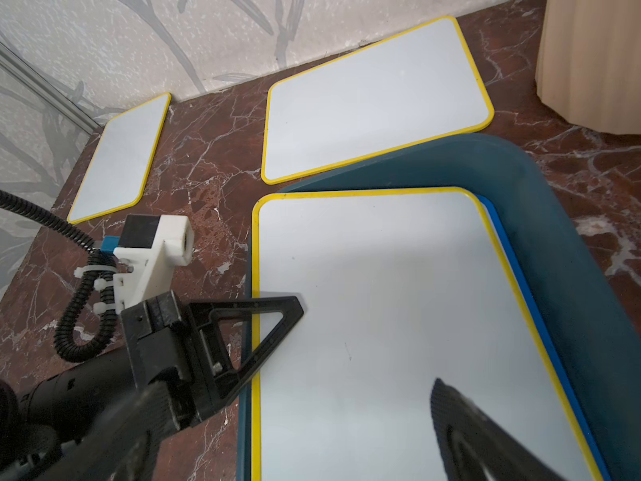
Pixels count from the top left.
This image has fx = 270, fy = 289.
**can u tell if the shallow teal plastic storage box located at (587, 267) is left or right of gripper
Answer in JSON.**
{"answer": "right"}

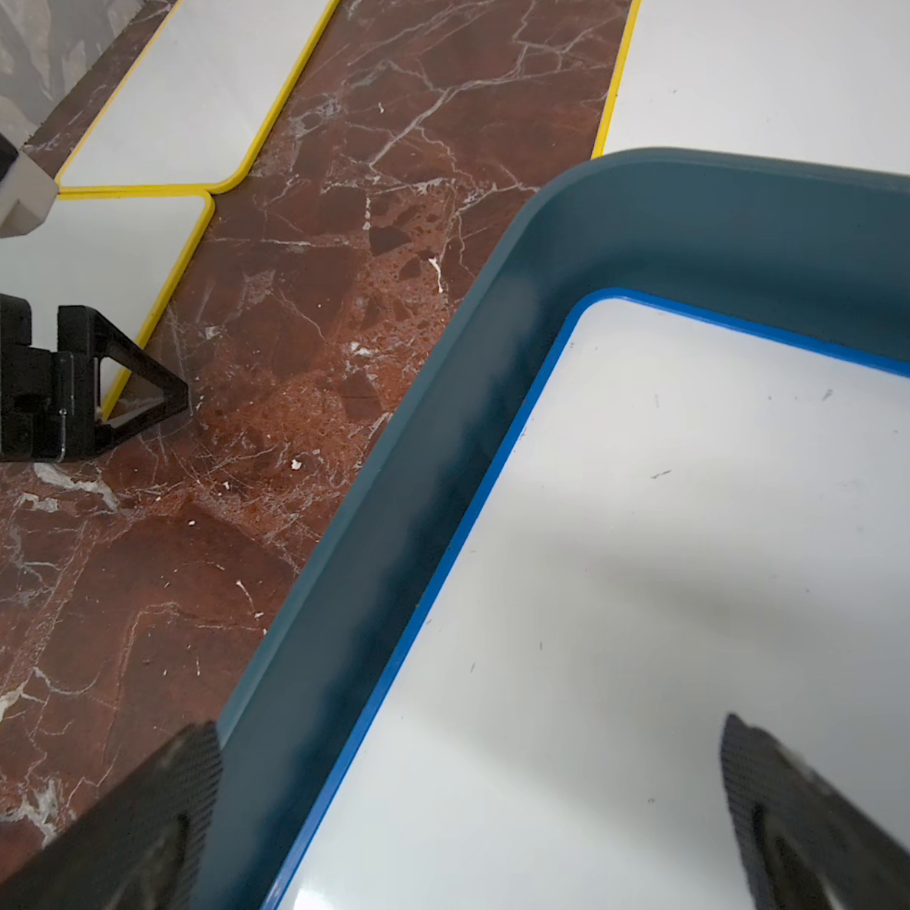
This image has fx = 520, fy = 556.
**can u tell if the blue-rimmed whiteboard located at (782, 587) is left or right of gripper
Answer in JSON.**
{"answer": "right"}

